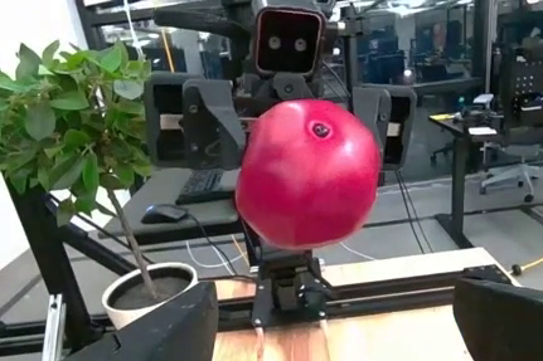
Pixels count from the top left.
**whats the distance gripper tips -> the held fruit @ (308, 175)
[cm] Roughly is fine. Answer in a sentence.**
Measured at the fingertips, my distance to the held fruit @ (308, 175) is 9 centimeters.

